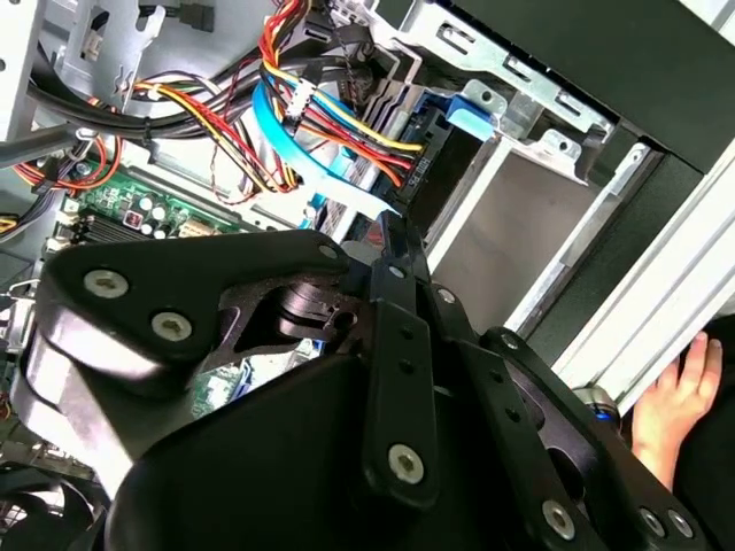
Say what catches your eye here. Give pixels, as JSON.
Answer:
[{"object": "blue flat cable", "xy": [287, 144]}]

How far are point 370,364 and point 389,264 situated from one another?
0.152 feet

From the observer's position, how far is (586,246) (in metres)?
0.175

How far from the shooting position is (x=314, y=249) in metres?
0.111

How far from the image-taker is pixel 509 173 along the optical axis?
0.287 m

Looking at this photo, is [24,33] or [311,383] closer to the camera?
[311,383]

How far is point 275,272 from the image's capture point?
0.319ft

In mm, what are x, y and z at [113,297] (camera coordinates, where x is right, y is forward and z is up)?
(-40, 71, -4)

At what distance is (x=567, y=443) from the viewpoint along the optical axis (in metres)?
0.101

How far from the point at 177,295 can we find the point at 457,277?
24.4 centimetres

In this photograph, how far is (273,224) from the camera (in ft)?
1.068

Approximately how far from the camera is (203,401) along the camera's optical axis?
0.371 m

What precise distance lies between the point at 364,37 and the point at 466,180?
0.112m

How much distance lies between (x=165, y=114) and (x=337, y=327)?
0.208 m

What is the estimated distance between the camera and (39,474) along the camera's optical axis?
0.321 meters

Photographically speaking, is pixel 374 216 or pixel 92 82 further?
pixel 92 82

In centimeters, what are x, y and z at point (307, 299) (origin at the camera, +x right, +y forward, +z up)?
(-1.5, 11.2, -0.6)

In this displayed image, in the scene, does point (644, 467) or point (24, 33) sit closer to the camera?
point (644, 467)
